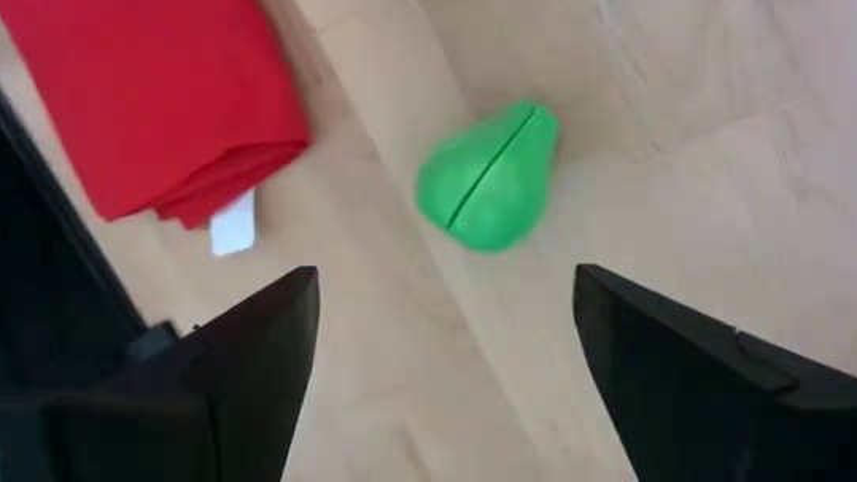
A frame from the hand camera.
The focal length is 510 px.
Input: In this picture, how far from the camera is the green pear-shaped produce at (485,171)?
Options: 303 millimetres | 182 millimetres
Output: 182 millimetres
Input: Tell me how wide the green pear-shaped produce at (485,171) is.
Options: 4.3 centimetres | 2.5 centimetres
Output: 4.3 centimetres
